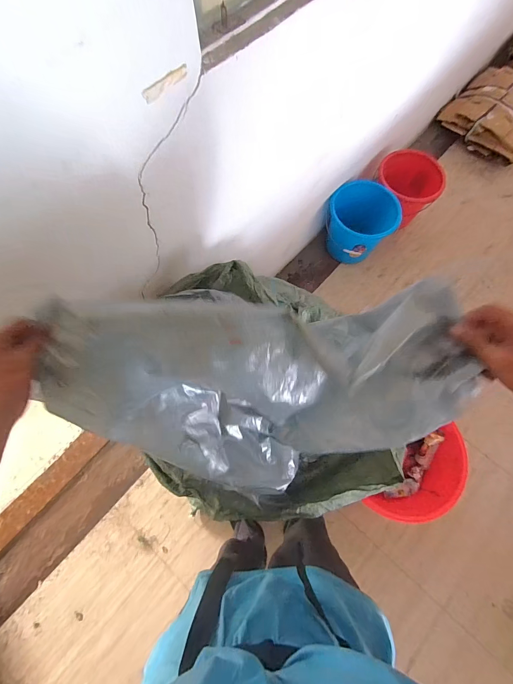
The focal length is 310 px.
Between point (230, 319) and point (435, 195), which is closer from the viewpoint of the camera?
point (230, 319)

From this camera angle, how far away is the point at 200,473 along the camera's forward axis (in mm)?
568

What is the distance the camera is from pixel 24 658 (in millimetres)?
1051

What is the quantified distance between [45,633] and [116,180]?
150.3cm

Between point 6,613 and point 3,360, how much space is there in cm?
138.4

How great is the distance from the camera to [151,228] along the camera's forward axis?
0.66 m

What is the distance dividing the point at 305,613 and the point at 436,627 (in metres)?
1.11

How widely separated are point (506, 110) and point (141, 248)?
7.142 feet

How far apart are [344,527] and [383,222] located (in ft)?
4.20

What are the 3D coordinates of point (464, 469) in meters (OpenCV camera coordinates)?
(0.742, 0.457, 1.096)

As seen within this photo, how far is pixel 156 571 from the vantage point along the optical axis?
3.729ft

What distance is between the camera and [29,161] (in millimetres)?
452

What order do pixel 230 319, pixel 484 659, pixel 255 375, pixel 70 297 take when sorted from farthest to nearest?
1. pixel 484 659
2. pixel 70 297
3. pixel 255 375
4. pixel 230 319

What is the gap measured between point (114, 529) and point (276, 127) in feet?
5.63

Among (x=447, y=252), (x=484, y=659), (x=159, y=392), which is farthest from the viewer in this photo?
(x=447, y=252)

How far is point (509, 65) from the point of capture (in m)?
1.85

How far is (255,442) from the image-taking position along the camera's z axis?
598 millimetres

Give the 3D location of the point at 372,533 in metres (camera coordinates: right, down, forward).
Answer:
(0.448, 0.741, 1.189)

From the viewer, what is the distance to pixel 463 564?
3.766 feet

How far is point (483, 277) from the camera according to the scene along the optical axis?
152.8 centimetres

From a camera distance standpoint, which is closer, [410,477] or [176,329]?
[176,329]

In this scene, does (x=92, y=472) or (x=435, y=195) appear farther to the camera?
(x=435, y=195)

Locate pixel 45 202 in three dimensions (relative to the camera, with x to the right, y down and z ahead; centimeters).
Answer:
(-34.8, -23.1, 50.7)
